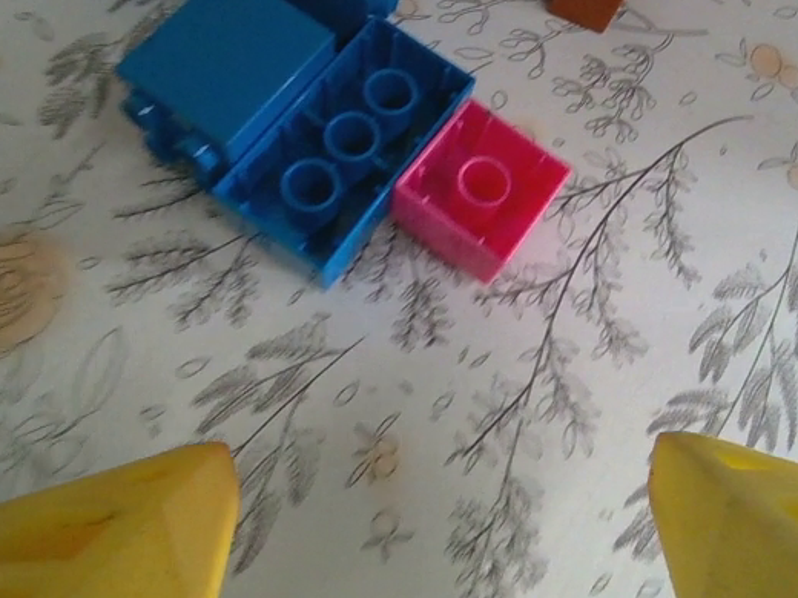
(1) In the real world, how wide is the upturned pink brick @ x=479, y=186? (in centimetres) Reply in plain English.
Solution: The upturned pink brick @ x=479, y=186 measures 3.1 cm across.
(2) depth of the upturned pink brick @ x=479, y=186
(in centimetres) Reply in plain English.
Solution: Relative to the camera, the upturned pink brick @ x=479, y=186 sits at a depth of 14.8 cm.
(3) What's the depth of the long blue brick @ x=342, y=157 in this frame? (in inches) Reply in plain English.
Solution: The z-distance from the camera to the long blue brick @ x=342, y=157 is 5.5 in.
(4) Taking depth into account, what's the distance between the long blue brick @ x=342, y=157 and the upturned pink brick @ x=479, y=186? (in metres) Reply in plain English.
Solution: The direct distance between the long blue brick @ x=342, y=157 and the upturned pink brick @ x=479, y=186 works out to 0.034 m.
